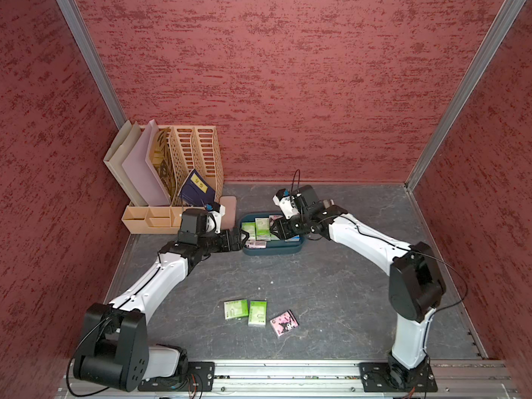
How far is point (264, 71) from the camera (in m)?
0.881
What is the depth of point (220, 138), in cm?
108.7
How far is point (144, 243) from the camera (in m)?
1.038
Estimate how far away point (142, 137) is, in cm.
95.1
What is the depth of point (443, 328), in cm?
84.7
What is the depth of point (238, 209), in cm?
113.9
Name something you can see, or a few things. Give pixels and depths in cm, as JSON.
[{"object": "pink tissue pack bottom", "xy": [287, 321], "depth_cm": 82.8}, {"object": "aluminium front rail", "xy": [473, 376], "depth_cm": 77.5}, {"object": "lilac folder", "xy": [136, 164], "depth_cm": 92.0}, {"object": "dark blue booklet", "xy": [195, 189], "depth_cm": 106.8}, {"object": "beige folder", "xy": [119, 151], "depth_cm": 90.6}, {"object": "gold patterned book", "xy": [160, 159], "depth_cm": 101.8}]
